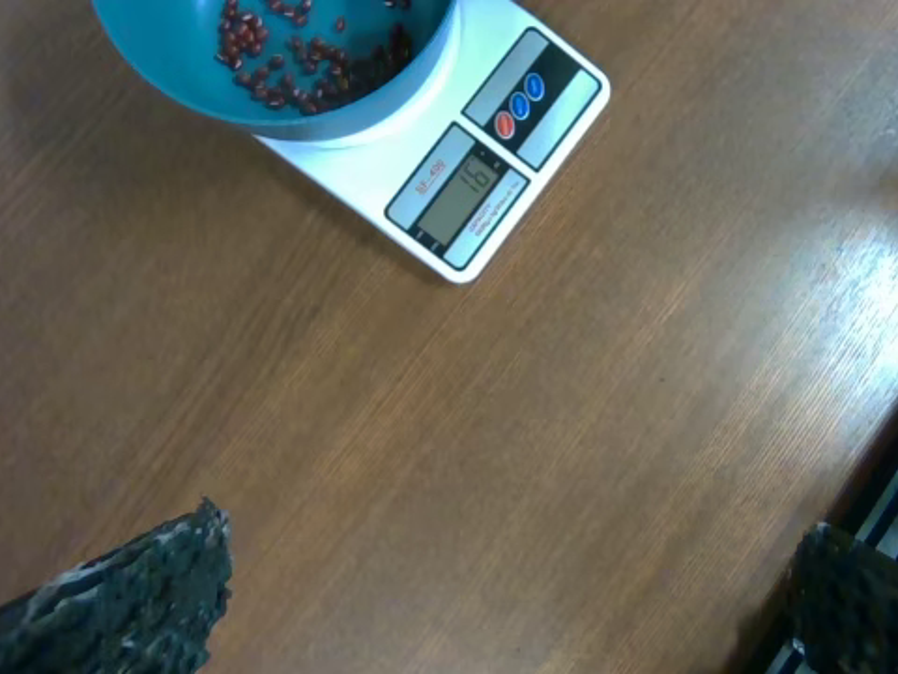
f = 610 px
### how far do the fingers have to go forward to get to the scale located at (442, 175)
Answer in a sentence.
For the fingertips to be even with the scale located at (442, 175), the arm must advance 280 millimeters.

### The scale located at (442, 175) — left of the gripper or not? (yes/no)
yes

